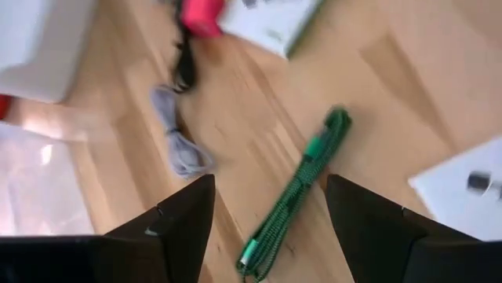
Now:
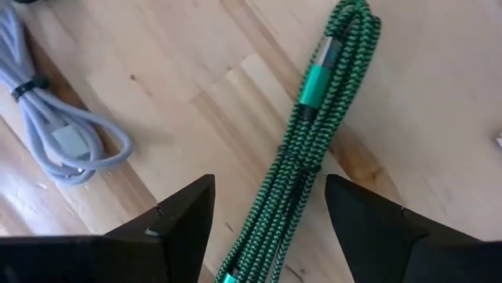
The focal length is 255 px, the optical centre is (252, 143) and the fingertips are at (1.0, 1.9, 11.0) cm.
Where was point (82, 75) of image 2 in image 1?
[196, 126]
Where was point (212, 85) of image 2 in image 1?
[257, 138]
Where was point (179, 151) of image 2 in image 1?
[236, 169]
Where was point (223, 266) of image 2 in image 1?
[250, 236]
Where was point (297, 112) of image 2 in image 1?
[303, 158]
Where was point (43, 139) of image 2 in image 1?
[175, 154]
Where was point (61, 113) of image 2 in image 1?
[184, 144]
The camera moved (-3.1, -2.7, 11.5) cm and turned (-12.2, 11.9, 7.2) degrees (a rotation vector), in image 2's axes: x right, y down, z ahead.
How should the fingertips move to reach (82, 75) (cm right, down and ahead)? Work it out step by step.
Same point in image 1: (196, 126)
Lens distortion: small
Without the rotation = (196, 126) rotated by (12.2, -11.9, -7.2) degrees = (128, 78)
Disparity in x = 128 - 82 = 46 px
Pixels from centre = 128 - 252 = -124 px
Depth = (focal length * move right - pixels from centre * move ahead) / disparity = (255 * (-3.1) - (-124) * 11.5) / 46 = (-790.5 - (-1426)) / 46 = 635.5 / 46 = 13.8 cm
Right of the camera = (x - centre x) * depth / focal length = (82 - 252) * 13.8 / 255 = -9.2 cm
Down from the camera = (y - centre y) * depth / focal length = (75 - 143) * 13.8 / 255 = -3.7 cm
From the fingertips = (right, down, depth) - fingertips = (-9.2, -3.7, 13.8) - (1.0, 1.9, 11.0) = (-10.2, -5.6, 2.8) cm
If I closed now, would that point be between the fingertips? no
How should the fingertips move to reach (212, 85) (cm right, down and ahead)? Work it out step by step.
Same point in image 1: (257, 138)
Lens distortion: small, but the parallax is too slight for a reliable depth
Depth ~ 13.1 cm
Right of the camera = (x - centre x) * depth / focal length = (212 - 252) * 13.1 / 255 = -2.1 cm
Down from the camera = (y - centre y) * depth / focal length = (85 - 143) * 13.1 / 255 = -3.0 cm
From the fingertips = (right, down, depth) - fingertips = (-2.1, -3.0, 13.1) - (1.0, 1.9, 11.0) = (-3.1, -4.9, 2.1) cm
If I closed now, would that point be between the fingertips? no
